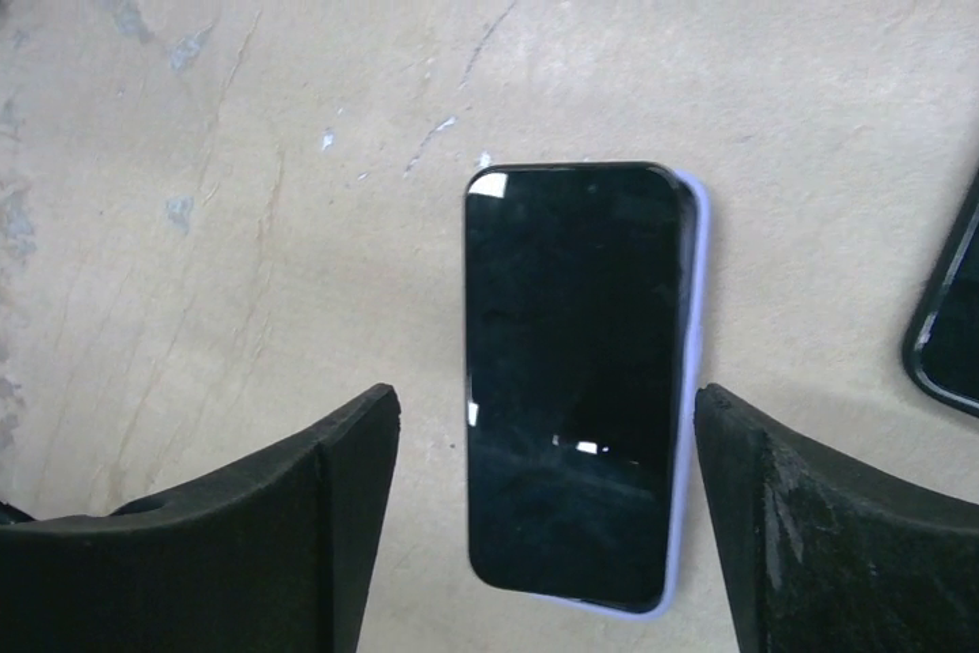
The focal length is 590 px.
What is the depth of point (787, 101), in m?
0.19
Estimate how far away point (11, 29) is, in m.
0.29
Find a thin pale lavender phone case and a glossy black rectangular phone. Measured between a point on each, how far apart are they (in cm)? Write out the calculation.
Thin pale lavender phone case: at (698, 314), depth ~ 19.4 cm
Glossy black rectangular phone: at (571, 395), depth ~ 20.1 cm
Gap in the image plane ~ 4.9 cm
Depth gap = 20.1 - 19.4 = 0.7 cm
Distance = sqrt(gap in the image plane**2 + depth gap**2) = sqrt(4.9**2 + 0.7**2) = 4.9 cm
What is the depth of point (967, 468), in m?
0.18
